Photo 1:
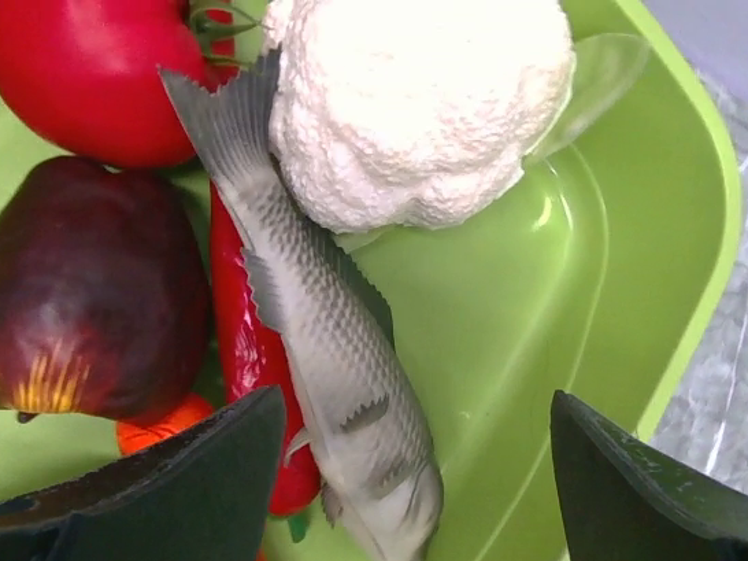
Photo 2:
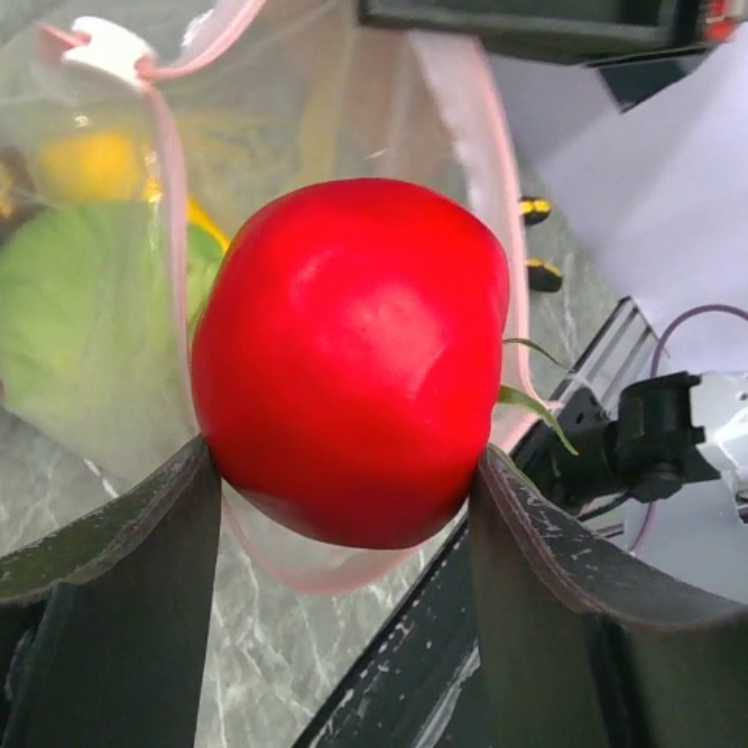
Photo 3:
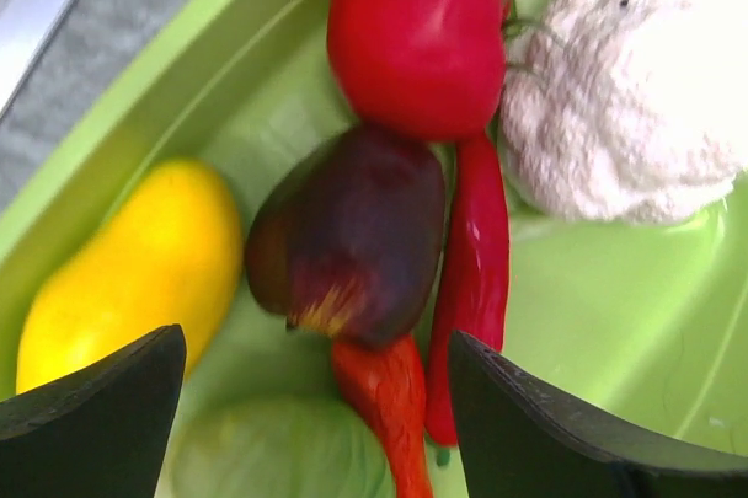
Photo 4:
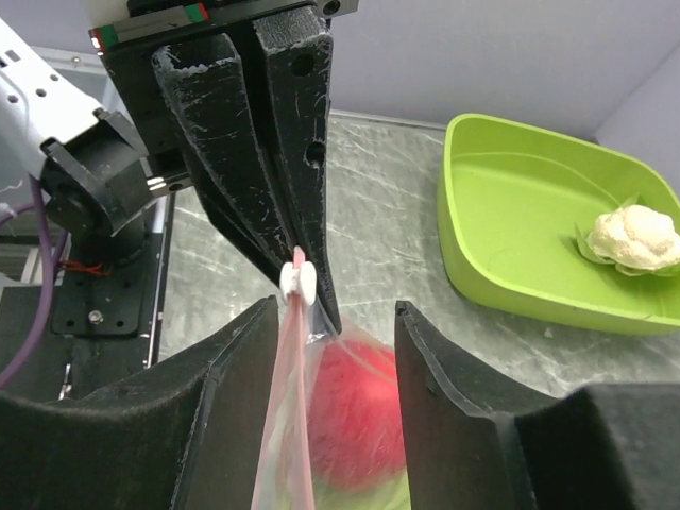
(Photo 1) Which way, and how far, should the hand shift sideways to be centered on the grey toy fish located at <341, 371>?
2.7cm to the left

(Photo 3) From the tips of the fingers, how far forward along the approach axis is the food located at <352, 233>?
approximately 4.6cm

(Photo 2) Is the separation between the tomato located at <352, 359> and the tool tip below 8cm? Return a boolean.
true

